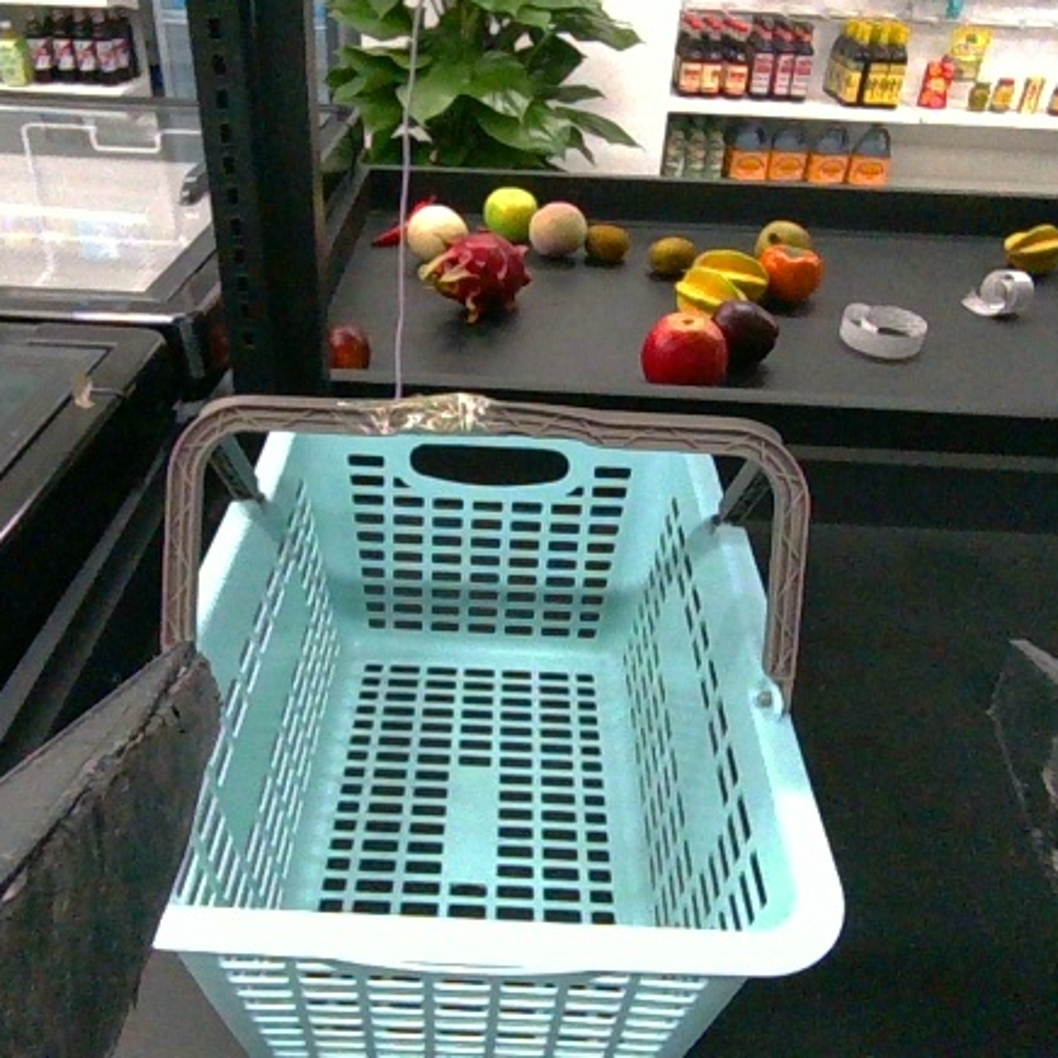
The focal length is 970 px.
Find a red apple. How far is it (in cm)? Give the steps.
Position in the image: (680, 353)
Edge pixels: (641, 349), (726, 349)
Size in pixels = 726 − 641 = 85 px
Real size ≈ 9.6 cm
Distance from the camera = focal length × real size ÷ size in pixels = 970 × 9.6 ÷ 85 = 109.6 cm
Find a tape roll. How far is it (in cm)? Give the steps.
Position in the image: (879, 331)
Edge pixels: (840, 326), (922, 337)
Size in pixels = √((922 − 840)² + (337 − 326)²) = 83 px
Real size ≈ 10.4 cm
Distance from the camera = focal length × real size ÷ size in pixels = 970 × 10.4 ÷ 83 = 121.5 cm
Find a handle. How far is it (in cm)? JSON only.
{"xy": [755, 445], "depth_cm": 43.1}
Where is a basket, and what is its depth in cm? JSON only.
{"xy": [508, 821], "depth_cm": 62.3}
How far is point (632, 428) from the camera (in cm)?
43.3
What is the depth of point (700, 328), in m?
1.11
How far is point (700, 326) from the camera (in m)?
1.11
